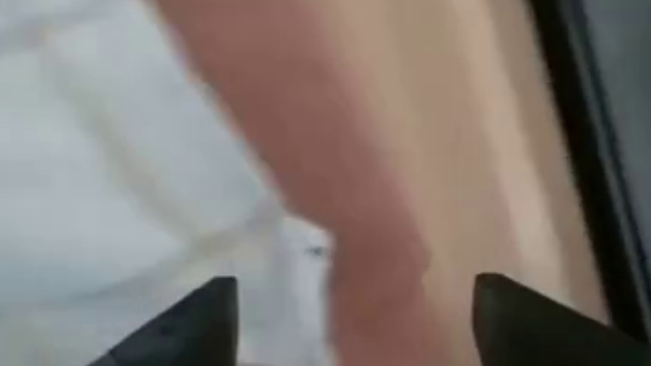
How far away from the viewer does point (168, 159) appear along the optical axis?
195mm

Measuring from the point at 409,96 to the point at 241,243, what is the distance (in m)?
0.096

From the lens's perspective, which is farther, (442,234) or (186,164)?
(442,234)

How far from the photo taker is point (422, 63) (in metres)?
0.254

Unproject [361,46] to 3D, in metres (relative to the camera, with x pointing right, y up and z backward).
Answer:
(0.014, 0.053, -0.237)

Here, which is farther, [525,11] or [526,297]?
[525,11]

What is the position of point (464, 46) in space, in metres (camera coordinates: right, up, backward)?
(0.061, 0.060, -0.267)

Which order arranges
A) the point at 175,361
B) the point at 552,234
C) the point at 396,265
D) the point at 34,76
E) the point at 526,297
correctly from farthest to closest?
the point at 552,234 > the point at 396,265 > the point at 34,76 > the point at 526,297 > the point at 175,361

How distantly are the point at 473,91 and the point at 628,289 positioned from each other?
142 millimetres

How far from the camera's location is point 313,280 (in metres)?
0.216

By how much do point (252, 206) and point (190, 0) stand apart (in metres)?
0.073

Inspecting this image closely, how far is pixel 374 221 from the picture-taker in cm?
23.4

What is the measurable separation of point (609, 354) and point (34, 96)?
178 mm

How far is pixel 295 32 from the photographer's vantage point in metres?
0.220

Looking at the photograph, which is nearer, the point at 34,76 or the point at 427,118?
the point at 34,76

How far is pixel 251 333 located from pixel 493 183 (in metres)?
0.134

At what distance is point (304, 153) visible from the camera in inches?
8.63

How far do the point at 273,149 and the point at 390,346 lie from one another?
0.291 feet

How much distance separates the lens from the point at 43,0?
19.2cm

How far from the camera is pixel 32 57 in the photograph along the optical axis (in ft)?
0.619

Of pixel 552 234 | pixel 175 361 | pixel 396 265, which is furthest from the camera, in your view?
pixel 552 234

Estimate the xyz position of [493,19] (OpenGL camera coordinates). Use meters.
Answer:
(0.076, 0.074, -0.278)

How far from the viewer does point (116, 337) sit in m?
0.188
